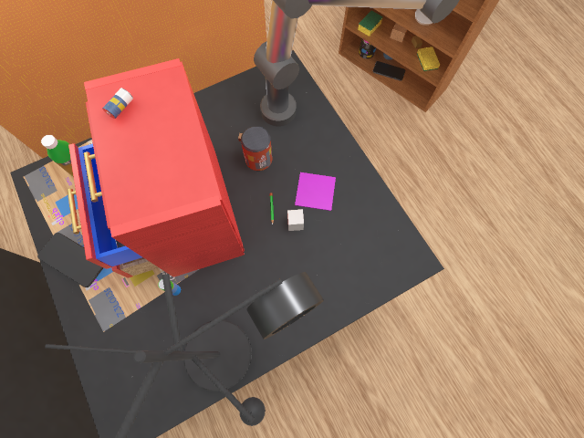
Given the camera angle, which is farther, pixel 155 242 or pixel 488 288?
pixel 488 288

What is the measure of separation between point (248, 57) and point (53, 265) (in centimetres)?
96.0

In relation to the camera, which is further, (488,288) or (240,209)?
(488,288)

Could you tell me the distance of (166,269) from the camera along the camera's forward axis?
854mm

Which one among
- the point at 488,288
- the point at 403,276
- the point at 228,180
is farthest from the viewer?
the point at 488,288

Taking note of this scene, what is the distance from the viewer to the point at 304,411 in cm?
144.5

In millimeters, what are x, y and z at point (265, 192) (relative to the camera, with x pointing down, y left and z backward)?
(-69, 72, -1006)

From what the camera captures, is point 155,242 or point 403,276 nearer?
point 155,242

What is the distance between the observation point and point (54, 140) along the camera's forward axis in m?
0.883

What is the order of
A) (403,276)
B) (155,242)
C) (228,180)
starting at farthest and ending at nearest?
(228,180)
(403,276)
(155,242)

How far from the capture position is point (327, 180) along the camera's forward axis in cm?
101.6

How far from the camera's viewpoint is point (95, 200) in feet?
2.276

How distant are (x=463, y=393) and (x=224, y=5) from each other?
1.625 meters

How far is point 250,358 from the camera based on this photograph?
85.8cm

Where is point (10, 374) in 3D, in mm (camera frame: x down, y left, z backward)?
(434, 785, -1056)

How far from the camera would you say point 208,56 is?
130.8cm

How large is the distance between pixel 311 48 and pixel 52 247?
162.3cm

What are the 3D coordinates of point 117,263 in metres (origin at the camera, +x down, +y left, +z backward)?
(0.094, 0.369, -0.800)

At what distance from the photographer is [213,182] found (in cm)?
64.0

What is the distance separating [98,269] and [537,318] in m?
1.650

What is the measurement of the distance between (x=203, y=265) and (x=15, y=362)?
2.236 ft

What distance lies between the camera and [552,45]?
204.6cm

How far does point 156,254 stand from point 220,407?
3.155 ft
